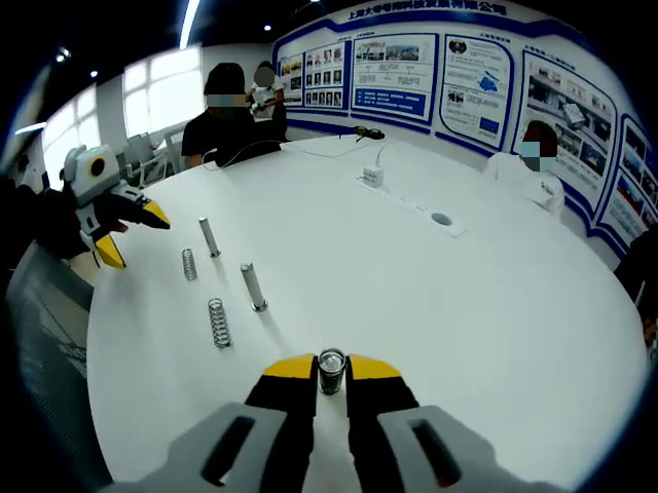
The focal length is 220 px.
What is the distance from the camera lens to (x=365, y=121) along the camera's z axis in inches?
92.05

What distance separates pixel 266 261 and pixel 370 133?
0.862 m

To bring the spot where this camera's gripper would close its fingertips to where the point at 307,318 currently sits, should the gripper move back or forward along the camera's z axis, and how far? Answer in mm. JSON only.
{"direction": "forward", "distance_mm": 72}

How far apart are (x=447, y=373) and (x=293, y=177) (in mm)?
466

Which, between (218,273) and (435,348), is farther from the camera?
(218,273)

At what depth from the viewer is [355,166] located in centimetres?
54.1

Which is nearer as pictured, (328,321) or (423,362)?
(423,362)

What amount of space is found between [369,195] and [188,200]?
390mm

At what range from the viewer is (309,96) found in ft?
9.405

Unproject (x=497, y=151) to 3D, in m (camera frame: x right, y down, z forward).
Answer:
(1.410, -0.879, 1.306)

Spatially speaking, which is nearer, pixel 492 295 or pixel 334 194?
pixel 492 295

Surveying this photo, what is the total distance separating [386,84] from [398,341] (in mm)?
2612

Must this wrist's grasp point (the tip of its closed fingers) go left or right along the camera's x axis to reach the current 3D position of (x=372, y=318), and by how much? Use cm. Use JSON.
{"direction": "right", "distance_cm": 3.4}

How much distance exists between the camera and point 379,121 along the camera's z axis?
85.54 inches

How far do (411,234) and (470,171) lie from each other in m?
0.613

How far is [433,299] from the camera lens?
21.7cm

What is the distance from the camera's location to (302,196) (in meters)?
0.391

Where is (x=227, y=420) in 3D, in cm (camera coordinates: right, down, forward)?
(-3.1, 4.9, 4.4)

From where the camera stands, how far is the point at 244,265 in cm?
16.8

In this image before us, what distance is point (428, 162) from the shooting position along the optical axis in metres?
0.648

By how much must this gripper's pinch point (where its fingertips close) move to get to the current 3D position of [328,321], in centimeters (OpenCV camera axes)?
(-0.8, 0.2, 7.1)

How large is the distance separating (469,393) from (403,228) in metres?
0.249

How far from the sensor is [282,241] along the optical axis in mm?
287

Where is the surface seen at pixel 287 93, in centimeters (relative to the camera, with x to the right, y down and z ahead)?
(-87.5, -309.4, 329.5)

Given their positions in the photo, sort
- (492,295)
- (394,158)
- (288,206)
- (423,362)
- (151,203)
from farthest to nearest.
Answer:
(394,158) > (288,206) > (492,295) > (151,203) > (423,362)

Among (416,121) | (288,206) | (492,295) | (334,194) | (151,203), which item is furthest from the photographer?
(416,121)

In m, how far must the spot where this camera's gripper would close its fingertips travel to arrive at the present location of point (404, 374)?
0.075
